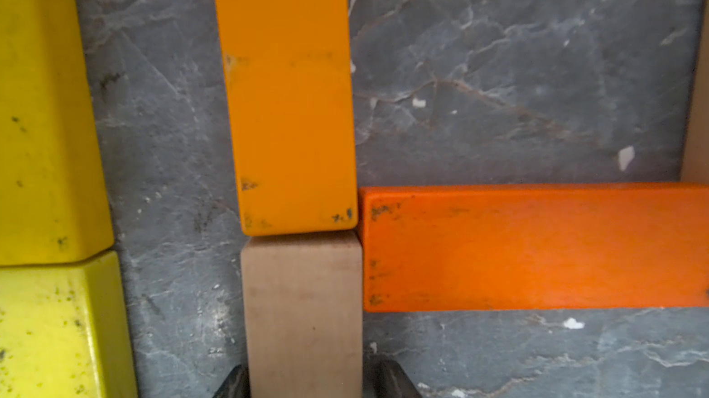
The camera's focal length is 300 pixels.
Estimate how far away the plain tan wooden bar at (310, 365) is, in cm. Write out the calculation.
Real size ≈ 2.9 cm
Opposite edges: (249, 368), (362, 364)
Size in pixels = √((362 − 249)² + (368 − 364)²) = 113 px
Depth = focal length × real size / size in pixels = 300 × 2.9 / 113 = 7.7 cm
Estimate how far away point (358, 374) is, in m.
0.078
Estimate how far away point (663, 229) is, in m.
0.073
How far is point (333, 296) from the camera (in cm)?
7.5
